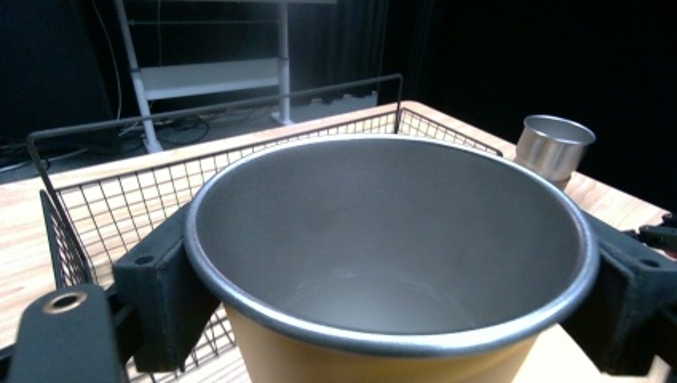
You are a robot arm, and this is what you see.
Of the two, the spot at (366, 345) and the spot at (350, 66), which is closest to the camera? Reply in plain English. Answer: Closer: the spot at (366, 345)
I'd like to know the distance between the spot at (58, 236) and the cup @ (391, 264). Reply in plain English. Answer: I get 228mm.
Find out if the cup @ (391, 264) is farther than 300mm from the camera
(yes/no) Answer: no
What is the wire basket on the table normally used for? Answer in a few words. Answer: Holding or carrying items
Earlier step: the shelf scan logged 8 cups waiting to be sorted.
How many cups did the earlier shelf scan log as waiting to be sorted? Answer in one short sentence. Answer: The shelf scan logged 8 cups.
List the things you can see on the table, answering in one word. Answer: Cups, basket
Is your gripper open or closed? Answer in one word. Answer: Open
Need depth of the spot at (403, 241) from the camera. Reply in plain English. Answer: Estimated at 125mm.
